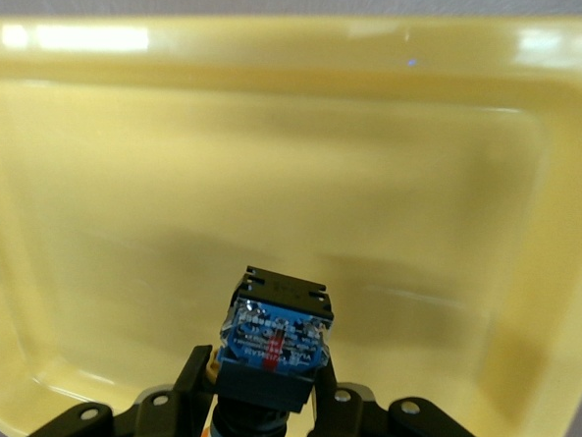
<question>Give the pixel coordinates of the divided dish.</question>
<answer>Divided dish not visible.</answer>
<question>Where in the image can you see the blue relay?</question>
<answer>x=275, y=346</answer>
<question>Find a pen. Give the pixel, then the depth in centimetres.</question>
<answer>Not in the image.</answer>
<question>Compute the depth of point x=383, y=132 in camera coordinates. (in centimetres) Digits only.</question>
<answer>14.3</answer>
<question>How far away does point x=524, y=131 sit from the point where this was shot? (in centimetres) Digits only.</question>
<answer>12.9</answer>
